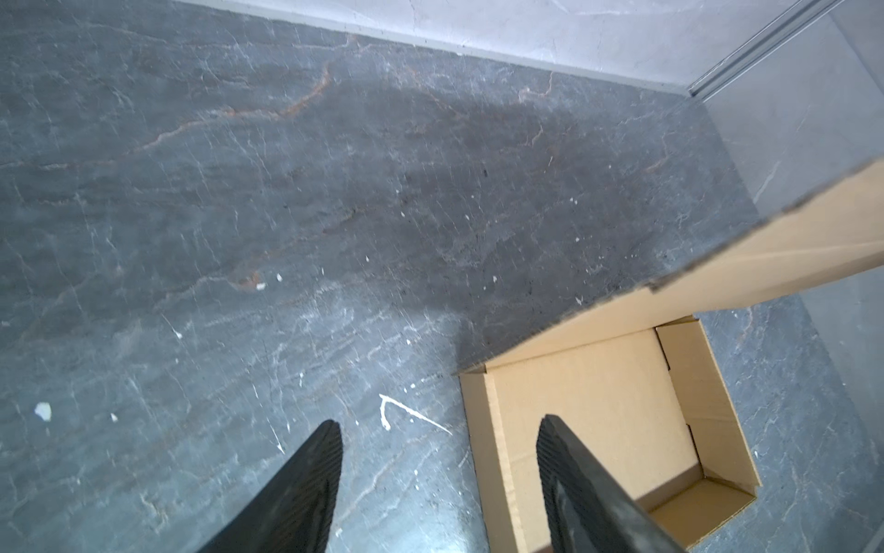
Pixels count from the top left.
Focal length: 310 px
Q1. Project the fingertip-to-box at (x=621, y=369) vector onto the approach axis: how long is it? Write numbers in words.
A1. twenty centimetres

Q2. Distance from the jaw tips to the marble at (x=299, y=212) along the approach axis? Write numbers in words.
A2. twenty centimetres

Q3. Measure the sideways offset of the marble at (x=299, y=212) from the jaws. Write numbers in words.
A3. twelve centimetres to the left

